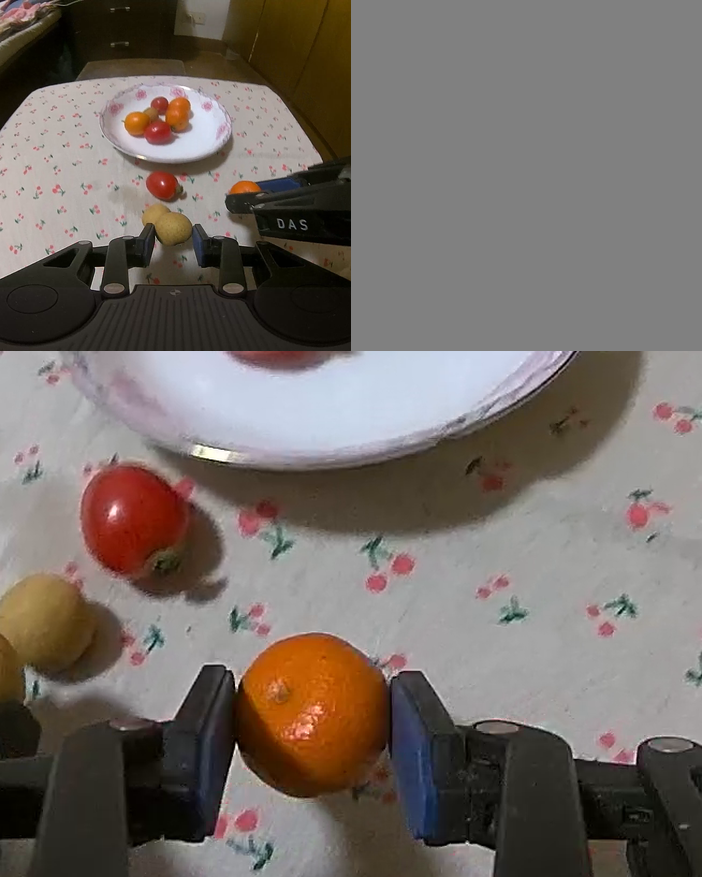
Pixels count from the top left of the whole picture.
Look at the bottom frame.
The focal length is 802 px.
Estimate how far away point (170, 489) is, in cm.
22.6
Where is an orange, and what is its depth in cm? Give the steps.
Pixel: (315, 715)
Endpoints: (313, 633), (313, 798)
Apparent size = 798 - 633 = 165 px
Actual size ≈ 3.0 cm
Distance from the camera = focal length · actual size / apparent size = 802 · 3.0 / 165 = 14.6 cm
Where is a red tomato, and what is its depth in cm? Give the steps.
Pixel: (135, 522)
Endpoints: (82, 498), (186, 547)
Apparent size = √((186 - 82)² + (547 - 498)²) = 115 px
Actual size ≈ 3.4 cm
Distance from the camera = focal length · actual size / apparent size = 802 · 3.4 / 115 = 23.7 cm
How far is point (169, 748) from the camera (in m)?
0.105
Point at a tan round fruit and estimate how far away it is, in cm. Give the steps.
Pixel: (46, 621)
Endpoints: (17, 582), (78, 661)
Apparent size = √((78 - 17)² + (661 - 582)²) = 100 px
Actual size ≈ 2.8 cm
Distance from the camera = focal length · actual size / apparent size = 802 · 2.8 / 100 = 22.5 cm
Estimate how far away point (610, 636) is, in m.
0.204
